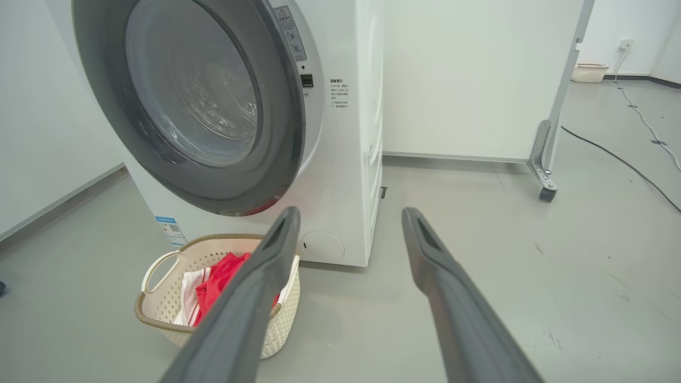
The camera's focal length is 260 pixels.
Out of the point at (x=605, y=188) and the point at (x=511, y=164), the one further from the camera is the point at (x=511, y=164).
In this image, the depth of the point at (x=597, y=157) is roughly 1112 mm.
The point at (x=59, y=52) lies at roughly 889 mm from the camera.
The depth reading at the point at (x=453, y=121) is 956 mm.
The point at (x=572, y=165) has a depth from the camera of 1075 mm.
